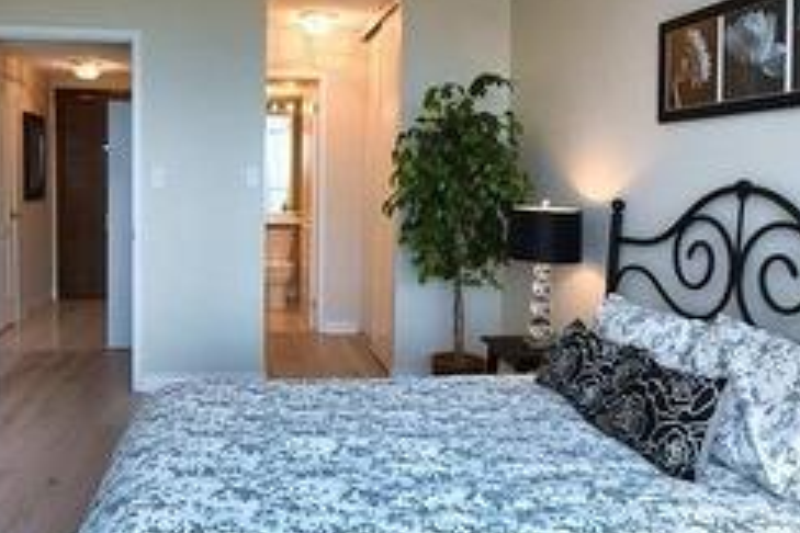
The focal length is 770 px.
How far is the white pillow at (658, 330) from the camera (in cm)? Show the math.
Opposite edges: (595, 316), (717, 354)
Real size: about 40.7 cm
Size in the image = sqrt((717 - 595)^2 + (354 - 316)^2) = 128 px
Distance from the camera = focal length * real size / size in the image = 770 * 40.7 / 128 = 244.8 cm
